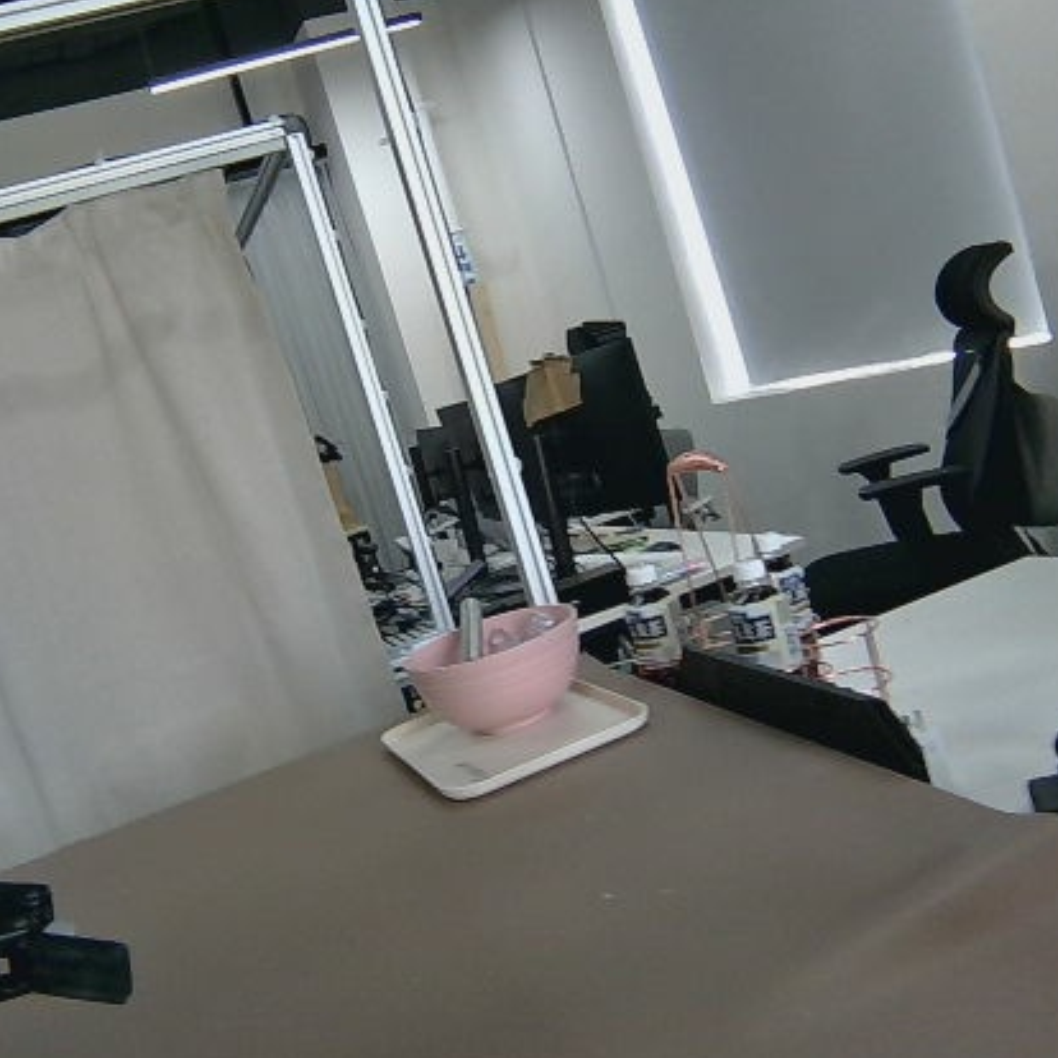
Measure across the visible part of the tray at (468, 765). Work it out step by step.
Actual size ≈ 25.5 cm
Edge pixels: (410, 764), (645, 713)
Size in pixels = √((645 - 410)² + (764 - 713)²) = 240 px
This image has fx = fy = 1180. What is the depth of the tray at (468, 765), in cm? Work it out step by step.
Depth = focal length · actual size / size in pixels = 1180 · 25.5 / 240 = 125.4 cm
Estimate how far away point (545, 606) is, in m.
1.352
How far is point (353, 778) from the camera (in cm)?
128.3
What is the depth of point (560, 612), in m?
1.328
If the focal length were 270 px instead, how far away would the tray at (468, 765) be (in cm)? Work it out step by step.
Depth = focal length · actual size / size in pixels = 270 · 25.5 / 240 = 28.7 cm
